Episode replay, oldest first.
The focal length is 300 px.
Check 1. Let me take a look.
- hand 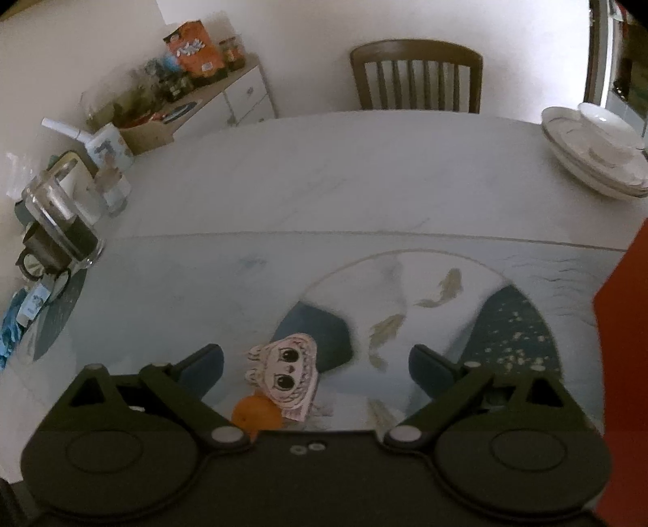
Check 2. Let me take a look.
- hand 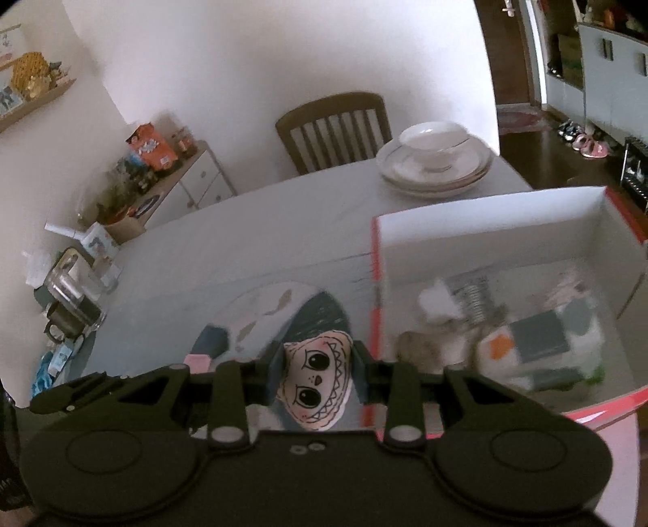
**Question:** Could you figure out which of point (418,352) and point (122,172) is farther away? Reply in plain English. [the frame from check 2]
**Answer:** Seen from the camera, of point (418,352) and point (122,172) the further one is point (122,172).

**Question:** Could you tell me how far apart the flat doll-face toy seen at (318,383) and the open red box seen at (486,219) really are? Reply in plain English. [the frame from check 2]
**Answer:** Measured point to point, the flat doll-face toy seen at (318,383) and the open red box seen at (486,219) are 9.9 inches apart.

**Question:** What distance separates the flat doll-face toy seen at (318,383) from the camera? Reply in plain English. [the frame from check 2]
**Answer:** In camera coordinates, the flat doll-face toy seen at (318,383) has a depth of 5.0 inches.

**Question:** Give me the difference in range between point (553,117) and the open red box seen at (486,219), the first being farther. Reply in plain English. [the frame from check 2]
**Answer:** Along the optical axis, point (553,117) is offset behind the open red box seen at (486,219) by 61.4 inches.

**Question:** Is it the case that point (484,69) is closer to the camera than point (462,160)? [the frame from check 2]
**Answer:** No

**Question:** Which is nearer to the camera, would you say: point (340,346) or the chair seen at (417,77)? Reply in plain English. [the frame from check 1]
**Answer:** Comparing point (340,346) and the chair seen at (417,77), the smaller distance from the camera belongs to point (340,346).

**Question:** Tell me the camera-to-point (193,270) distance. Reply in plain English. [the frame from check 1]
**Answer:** From where the picture was taken, point (193,270) is about 12.8 inches away.

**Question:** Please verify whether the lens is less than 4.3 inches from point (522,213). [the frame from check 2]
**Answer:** No

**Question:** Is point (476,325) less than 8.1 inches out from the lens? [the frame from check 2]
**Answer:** No

